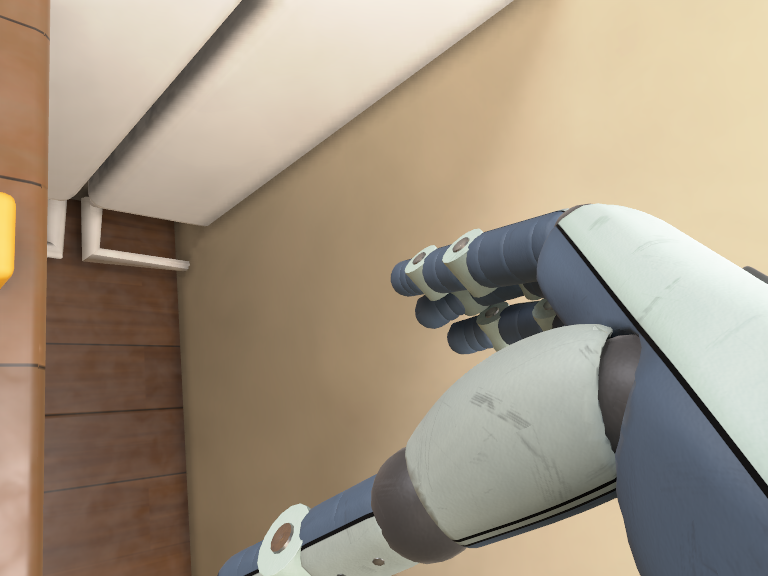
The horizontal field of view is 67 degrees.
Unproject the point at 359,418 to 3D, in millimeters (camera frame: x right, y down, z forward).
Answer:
(-38, 201, 892)

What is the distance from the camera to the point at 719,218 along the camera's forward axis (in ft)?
1.838

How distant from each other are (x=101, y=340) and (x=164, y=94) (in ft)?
1.886

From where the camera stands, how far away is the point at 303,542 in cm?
10.3

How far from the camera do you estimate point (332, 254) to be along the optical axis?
97.5cm

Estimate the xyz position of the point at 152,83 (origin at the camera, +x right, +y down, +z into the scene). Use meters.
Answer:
(-0.324, -0.287, 0.812)

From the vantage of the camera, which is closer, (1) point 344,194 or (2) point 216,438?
(1) point 344,194

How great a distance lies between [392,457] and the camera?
98 mm

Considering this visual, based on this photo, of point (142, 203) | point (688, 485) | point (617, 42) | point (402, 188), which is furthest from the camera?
point (142, 203)

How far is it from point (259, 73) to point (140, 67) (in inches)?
6.18

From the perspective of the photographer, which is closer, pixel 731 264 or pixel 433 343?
pixel 731 264

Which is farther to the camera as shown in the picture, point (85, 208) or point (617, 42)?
point (85, 208)

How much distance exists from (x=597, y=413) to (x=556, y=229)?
4.9 cm

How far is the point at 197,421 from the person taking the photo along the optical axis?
49.23 inches

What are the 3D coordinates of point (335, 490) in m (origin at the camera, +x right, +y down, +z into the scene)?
(-0.077, 0.320, 0.916)

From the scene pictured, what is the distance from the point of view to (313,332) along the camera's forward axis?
3.256 feet

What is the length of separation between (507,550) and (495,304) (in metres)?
0.601

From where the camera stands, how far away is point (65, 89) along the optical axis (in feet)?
2.617

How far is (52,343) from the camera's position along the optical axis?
3.785 ft

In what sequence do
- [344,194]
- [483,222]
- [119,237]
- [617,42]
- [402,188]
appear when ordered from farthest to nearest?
[119,237], [344,194], [402,188], [483,222], [617,42]

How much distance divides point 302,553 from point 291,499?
957 millimetres

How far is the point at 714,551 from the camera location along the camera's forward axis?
0.057 meters

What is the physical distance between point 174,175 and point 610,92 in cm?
76.1
